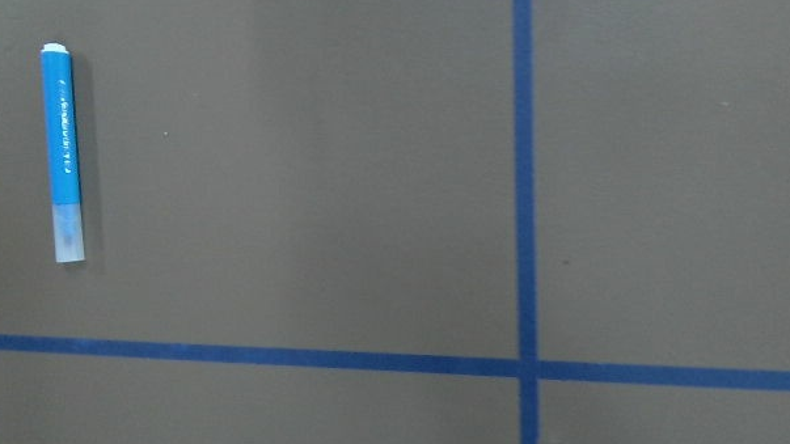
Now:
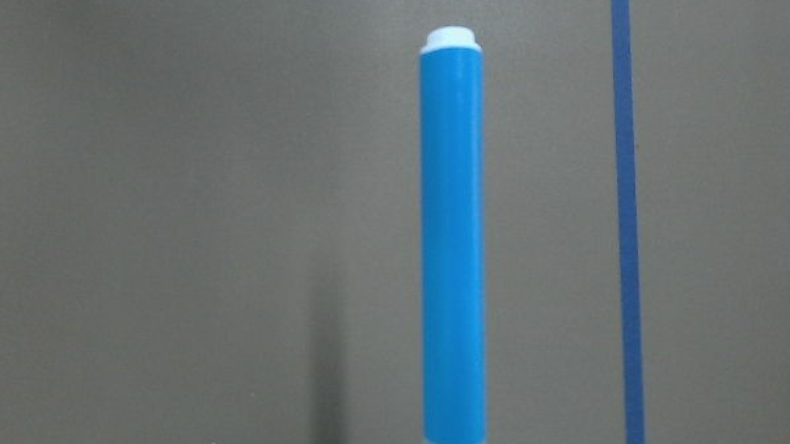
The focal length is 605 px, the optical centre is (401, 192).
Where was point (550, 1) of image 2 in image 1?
out of view
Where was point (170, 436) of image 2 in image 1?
[129, 124]
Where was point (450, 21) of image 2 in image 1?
out of view
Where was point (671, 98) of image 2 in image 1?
out of view
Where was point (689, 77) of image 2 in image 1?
out of view
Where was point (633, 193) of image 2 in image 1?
out of view
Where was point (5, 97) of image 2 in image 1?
out of view
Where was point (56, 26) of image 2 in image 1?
out of view
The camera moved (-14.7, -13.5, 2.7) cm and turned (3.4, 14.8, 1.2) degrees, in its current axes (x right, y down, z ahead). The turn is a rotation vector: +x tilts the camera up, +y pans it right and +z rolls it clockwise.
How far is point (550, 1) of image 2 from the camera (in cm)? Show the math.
Same point in image 1: out of view, so can't triangulate
Estimated depth: about 31.9 cm
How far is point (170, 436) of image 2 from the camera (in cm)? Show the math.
Same point in image 1: (129, 124)
Lens distortion: small
Corrected for the turn = (129, 124) rotated by (-3.4, -14.8, -1.2) degrees = (-88, 160)
Shift in y = 160 - 436 = -276 px
Pixels from centre = 160 - 192 = -32 px
Depth = (focal length * move down - pixels from centre * move ahead) / shift = (605 * (-13.5) - (-32) * 2.7) / (-276) = (-8167.5 - (-86.4)) / (-276) = -8081.1 / (-276) = 29.3 cm
